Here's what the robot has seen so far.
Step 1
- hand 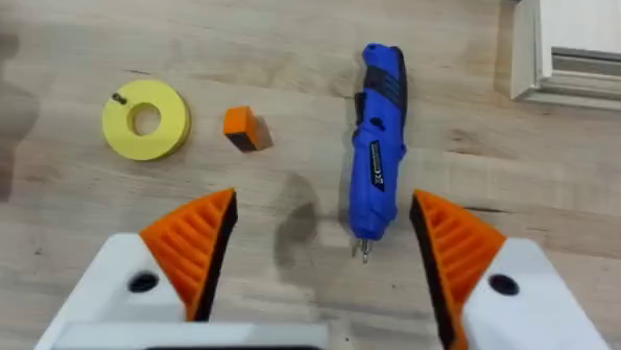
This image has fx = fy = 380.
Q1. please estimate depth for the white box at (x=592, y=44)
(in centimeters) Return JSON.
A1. {"answer_cm": 37.9}

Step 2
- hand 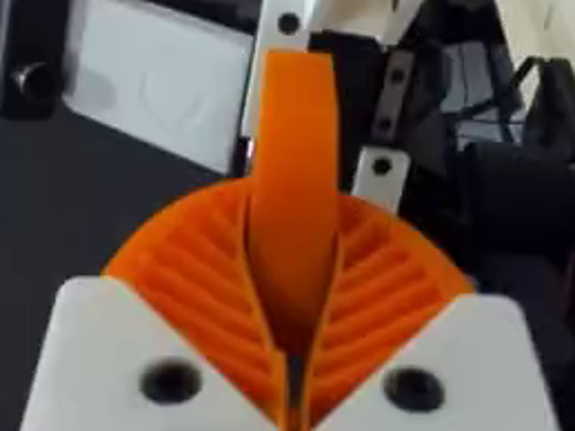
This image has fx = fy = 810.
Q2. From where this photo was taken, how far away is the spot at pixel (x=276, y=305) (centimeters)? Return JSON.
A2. {"answer_cm": 17.2}

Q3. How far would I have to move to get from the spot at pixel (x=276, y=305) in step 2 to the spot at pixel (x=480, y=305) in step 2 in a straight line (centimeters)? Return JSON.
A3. {"answer_cm": 4.2}

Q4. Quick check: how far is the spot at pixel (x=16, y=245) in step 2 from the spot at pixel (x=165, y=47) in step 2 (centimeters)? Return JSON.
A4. {"answer_cm": 227.6}

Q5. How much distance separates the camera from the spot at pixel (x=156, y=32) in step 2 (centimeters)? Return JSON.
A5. {"answer_cm": 33.8}

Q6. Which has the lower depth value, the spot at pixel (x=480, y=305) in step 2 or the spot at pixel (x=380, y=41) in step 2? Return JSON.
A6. {"answer": "spot at pixel (x=480, y=305) in step 2"}

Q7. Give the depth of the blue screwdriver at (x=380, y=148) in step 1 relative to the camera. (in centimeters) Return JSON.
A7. {"answer_cm": 38.0}

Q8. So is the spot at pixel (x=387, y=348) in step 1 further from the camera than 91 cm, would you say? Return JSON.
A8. {"answer": false}

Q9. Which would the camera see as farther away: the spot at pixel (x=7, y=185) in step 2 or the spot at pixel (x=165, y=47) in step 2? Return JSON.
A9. {"answer": "spot at pixel (x=7, y=185) in step 2"}

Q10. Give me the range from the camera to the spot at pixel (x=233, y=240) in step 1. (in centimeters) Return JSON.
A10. {"answer_cm": 41.0}

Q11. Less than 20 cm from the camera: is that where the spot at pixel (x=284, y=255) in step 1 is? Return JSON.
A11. {"answer": false}

